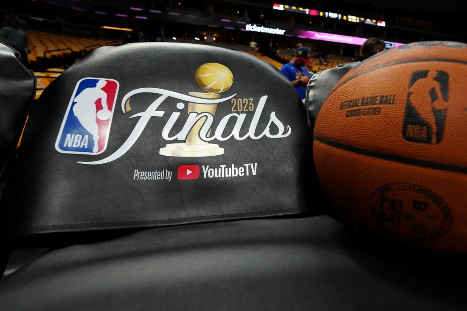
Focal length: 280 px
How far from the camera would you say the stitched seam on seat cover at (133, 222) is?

411 mm.

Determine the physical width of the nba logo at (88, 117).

76 mm.

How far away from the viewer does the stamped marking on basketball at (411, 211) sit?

323 mm.

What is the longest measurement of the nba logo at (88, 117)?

133 mm.

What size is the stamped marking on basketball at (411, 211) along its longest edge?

100 mm.

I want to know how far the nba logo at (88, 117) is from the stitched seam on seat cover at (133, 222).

194 mm.

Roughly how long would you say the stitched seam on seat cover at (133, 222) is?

397 mm.

